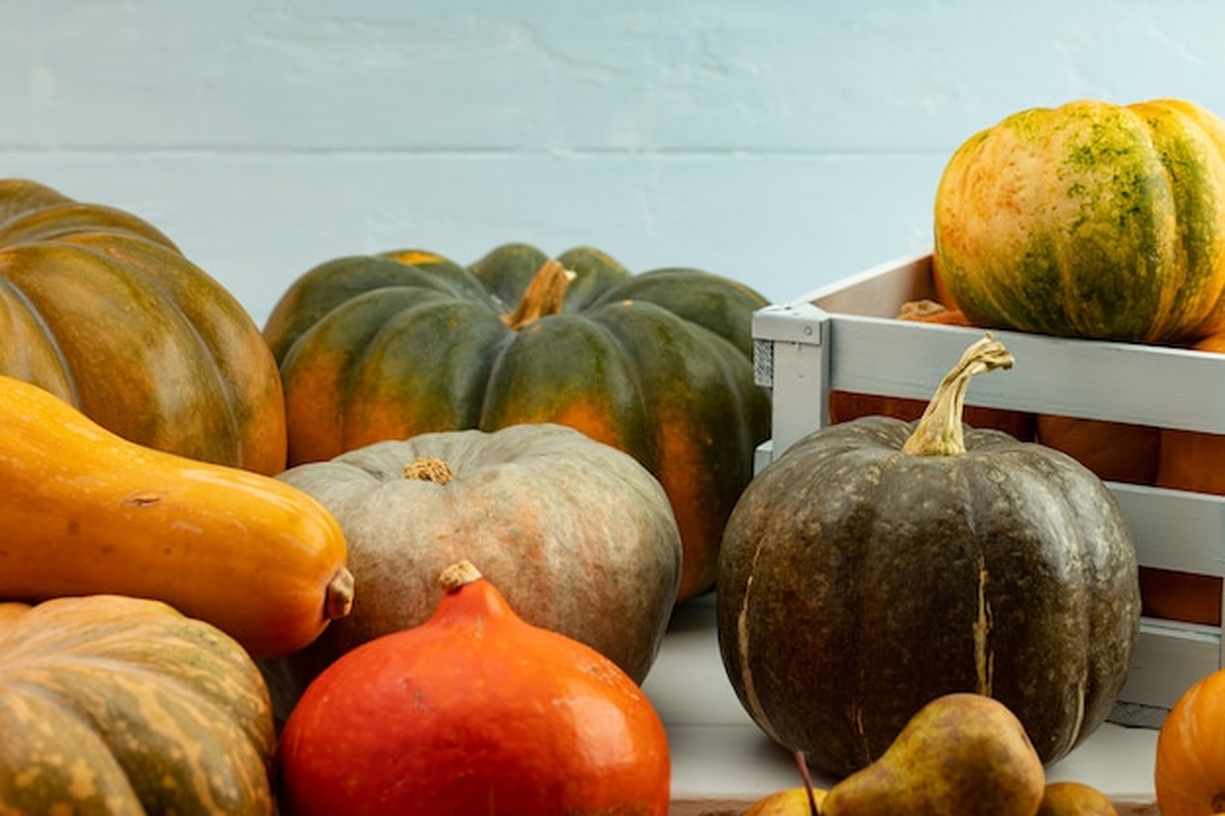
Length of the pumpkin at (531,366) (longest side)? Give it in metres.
0.267 m end to end.

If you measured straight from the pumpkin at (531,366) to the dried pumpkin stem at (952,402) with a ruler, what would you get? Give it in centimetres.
Somewhere around 28.5 cm.

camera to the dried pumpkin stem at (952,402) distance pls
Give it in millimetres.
Roughly 1166 mm from the viewpoint.

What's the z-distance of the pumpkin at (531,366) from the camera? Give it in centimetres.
Estimated at 137.5 cm.

